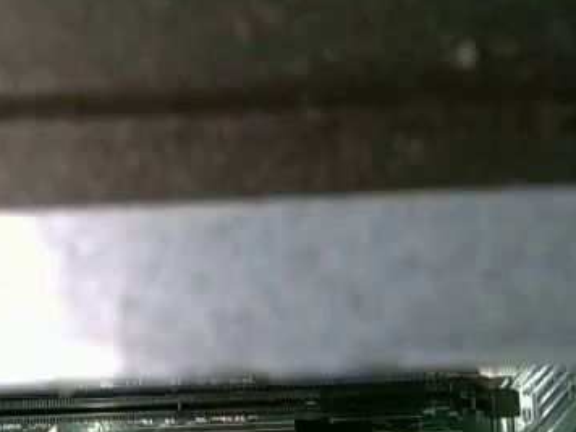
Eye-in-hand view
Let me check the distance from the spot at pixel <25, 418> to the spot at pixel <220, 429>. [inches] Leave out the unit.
2.0

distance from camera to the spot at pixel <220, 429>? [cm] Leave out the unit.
17.0

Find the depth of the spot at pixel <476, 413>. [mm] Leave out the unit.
168

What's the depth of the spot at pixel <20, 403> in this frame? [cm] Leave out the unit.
16.9

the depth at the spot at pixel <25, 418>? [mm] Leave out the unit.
170

